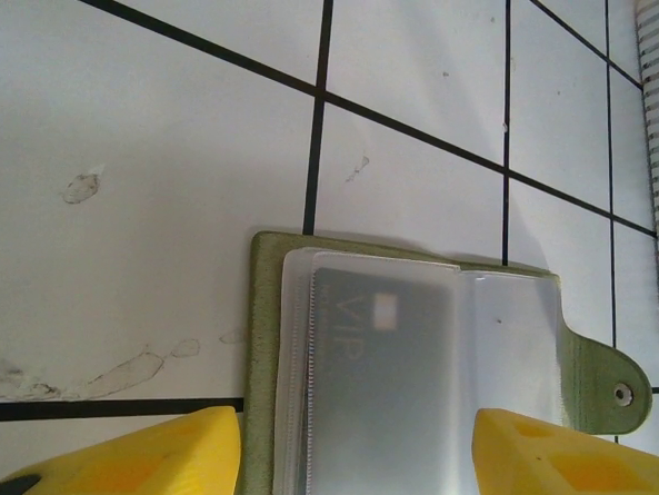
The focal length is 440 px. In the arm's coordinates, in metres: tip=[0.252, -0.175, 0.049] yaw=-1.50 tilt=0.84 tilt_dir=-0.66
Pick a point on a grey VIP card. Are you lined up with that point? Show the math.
Grey VIP card: pixel (383, 378)
Spot straight below the gripper: (284, 407)
Gap right in the image ≈ 0.032 m
Gap up in the image ≈ 0.006 m
Image right, in the arm's axes = (cos(yaw), sin(yaw)) = (cos(-1.50), sin(-1.50)) = (0.071, -0.997)
Image up, in the arm's axes = (-sin(yaw), cos(yaw)) = (0.997, 0.071)
Move = gap right · image right + gap up · image up = 0.032 · (0.071, -0.997) + 0.006 · (0.997, 0.071) = (0.008, -0.031) m
New position = tip + move = (0.252, -0.175) + (0.008, -0.031) = (0.260, -0.206) m
Distance to move = √(0.008² + (-0.031)²) = 0.032 m
Lined up (within 0.02 m)? 0.032 ≥ 0.02, so no
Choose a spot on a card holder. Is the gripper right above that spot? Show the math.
Card holder: pixel (267, 367)
Spot straight below the gripper: (284, 407)
Gap right in the image ≈ -0.002 m
Gap up in the image ≈ 0.011 m
Image right, in the arm's axes = (cos(yaw), sin(yaw)) = (cos(-1.50), sin(-1.50)) = (0.071, -0.997)
Image up, in the arm's axes = (-sin(yaw), cos(yaw)) = (0.997, 0.071)
Move = gap right · image right + gap up · image up = -0.002 · (0.071, -0.997) + 0.011 · (0.997, 0.071) = (0.011, 0.003) m
New position = tip + move = (0.252, -0.175) + (0.011, 0.003) = (0.263, -0.172) m
Distance to move = √(0.011² + 0.003²) = 0.011 m
Lined up (within 0.02 m)? 0.011 < 0.02, so yes
